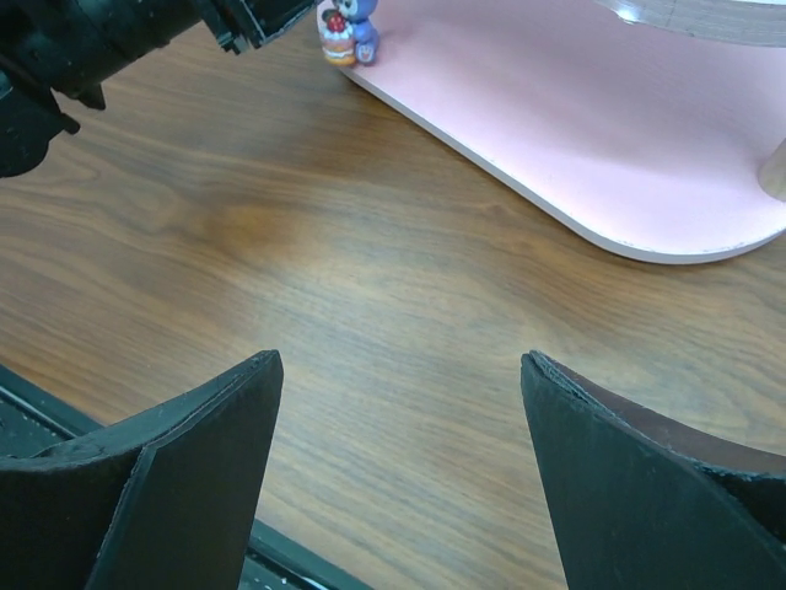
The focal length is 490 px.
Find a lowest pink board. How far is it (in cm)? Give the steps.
Location: (636, 132)
Opposite edges: (369, 67), (758, 166)
Apparent size = sqrt((758 - 369)**2 + (166 - 67)**2) = 401 px
Real size ~ 26.7 cm
Depth = focal length * real size / apparent size = 490 * 26.7 / 401 = 32.6 cm
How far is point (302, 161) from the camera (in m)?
0.39
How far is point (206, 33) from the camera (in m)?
0.46
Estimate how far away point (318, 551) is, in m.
0.30
